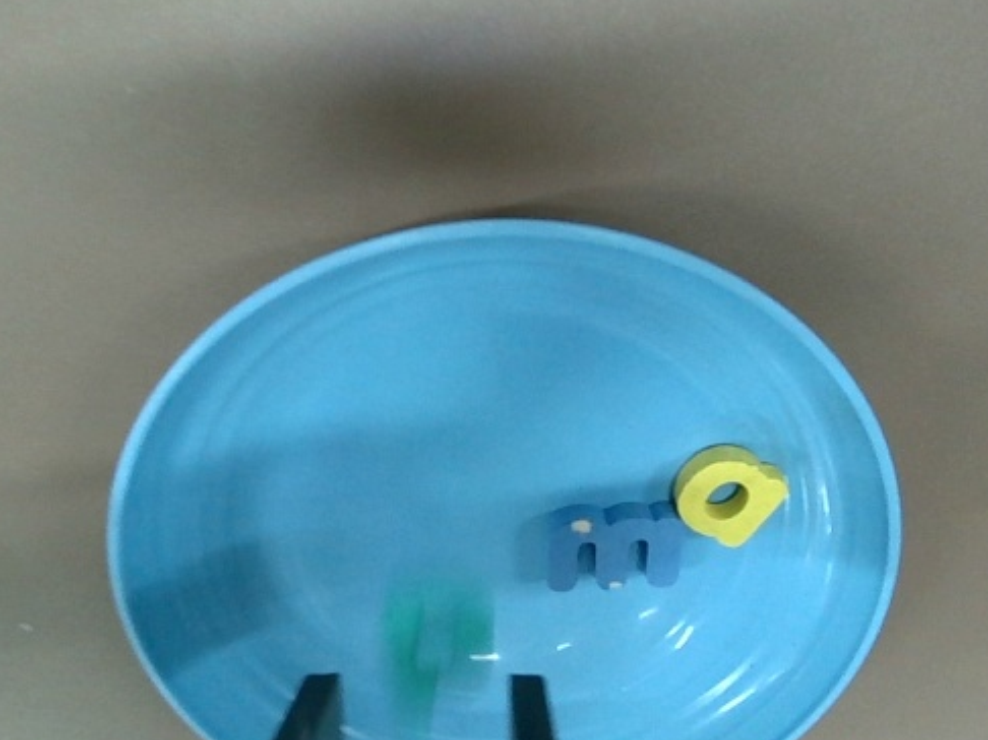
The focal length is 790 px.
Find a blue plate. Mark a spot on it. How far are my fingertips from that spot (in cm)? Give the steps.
Where the fingertips would meet: at (422, 719), depth ≈ 16.4 cm
Blue plate: at (326, 436), depth ≈ 20.0 cm
Forward = object depth − fingertip depth = 20.0 − 16.4 = 3.6 cm
Right of the fingertips ≈ -2.7 cm
Down from the fingertips ≈ -5.9 cm
Distance = √(forward² + right² + down²) = √(3.6² + (-2.7)² + (-5.9)²) = 7.4 cm
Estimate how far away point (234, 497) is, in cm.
20.4
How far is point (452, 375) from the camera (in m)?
0.19
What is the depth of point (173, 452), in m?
0.19
